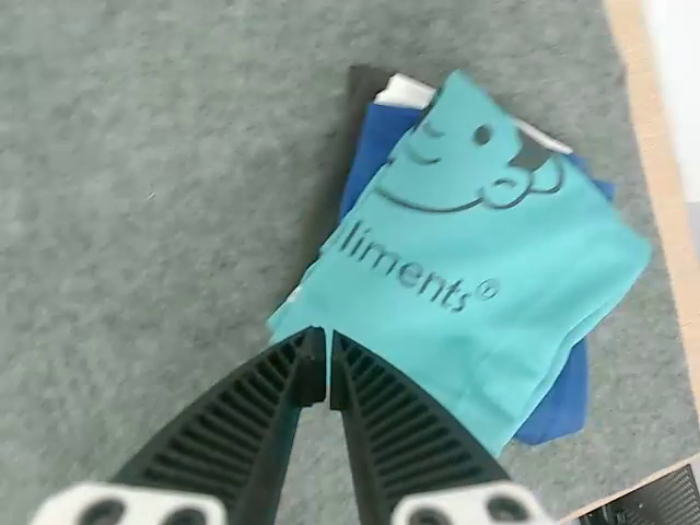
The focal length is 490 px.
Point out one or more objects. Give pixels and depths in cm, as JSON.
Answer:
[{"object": "folded teal shirt", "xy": [480, 272], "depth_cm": 26.0}, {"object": "blue shirt", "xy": [558, 404], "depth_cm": 26.1}]

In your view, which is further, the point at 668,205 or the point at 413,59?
the point at 668,205

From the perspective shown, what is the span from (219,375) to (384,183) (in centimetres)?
14.7

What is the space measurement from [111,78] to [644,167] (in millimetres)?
358

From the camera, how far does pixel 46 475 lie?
0.26 meters

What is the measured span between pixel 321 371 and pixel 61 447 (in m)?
0.22

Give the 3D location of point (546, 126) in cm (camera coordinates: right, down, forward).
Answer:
(12.8, -9.4, 34.1)

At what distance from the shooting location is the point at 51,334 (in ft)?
0.87

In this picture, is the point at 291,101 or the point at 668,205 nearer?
the point at 291,101

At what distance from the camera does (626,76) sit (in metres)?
0.36

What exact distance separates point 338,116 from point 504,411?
7.61 inches

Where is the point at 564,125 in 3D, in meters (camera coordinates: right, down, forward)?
(0.142, -0.096, 0.345)

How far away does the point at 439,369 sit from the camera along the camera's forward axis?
0.25 meters

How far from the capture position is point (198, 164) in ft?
0.93

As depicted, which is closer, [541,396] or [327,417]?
[541,396]

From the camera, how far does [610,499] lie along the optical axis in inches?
14.25

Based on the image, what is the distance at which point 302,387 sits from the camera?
122mm

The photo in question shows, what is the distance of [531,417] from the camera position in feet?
0.86
